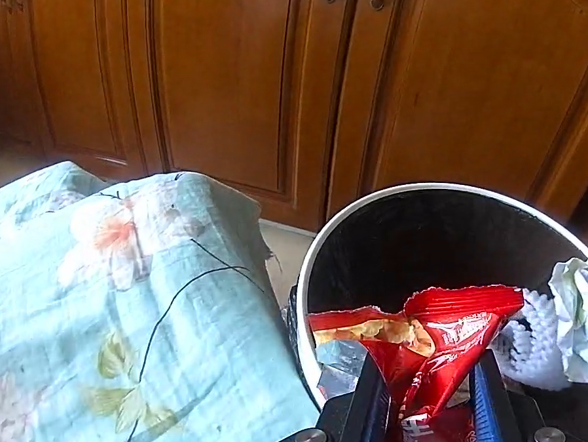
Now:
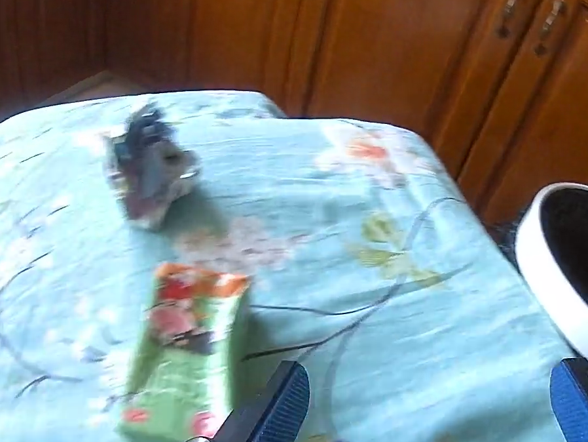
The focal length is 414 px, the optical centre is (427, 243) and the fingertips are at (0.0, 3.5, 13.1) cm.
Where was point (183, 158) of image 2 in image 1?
out of view
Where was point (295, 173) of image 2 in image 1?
[42, 298]
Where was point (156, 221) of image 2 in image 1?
out of view
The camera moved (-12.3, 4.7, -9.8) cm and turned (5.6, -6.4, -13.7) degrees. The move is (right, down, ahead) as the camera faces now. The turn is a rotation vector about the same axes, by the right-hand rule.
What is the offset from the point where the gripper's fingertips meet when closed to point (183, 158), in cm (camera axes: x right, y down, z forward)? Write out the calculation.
In image 1: out of view, so can't triangulate
Estimated depth ≈ 21.0 cm
Right of the camera ≈ -14.4 cm
Down from the camera ≈ -5.0 cm
From the fingertips = (right, down, depth) − fingertips = (-14.4, -5.0, 21.0) − (0.0, 3.5, 13.1) = (-14.4, -8.5, 7.9) cm
Would the fingertips close on that exact spot? no
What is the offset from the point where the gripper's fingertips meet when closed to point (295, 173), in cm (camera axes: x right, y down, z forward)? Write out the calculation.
In image 1: (42, 298)
Lens distortion: too large to triangulate
Estimated depth ≈ 29.1 cm
Right of the camera ≈ -9.7 cm
Down from the camera ≈ -5.1 cm
From the fingertips = (right, down, depth) − fingertips = (-9.7, -5.1, 29.1) − (0.0, 3.5, 13.1) = (-9.7, -8.6, 16.0) cm
Would the fingertips close on that exact spot? no
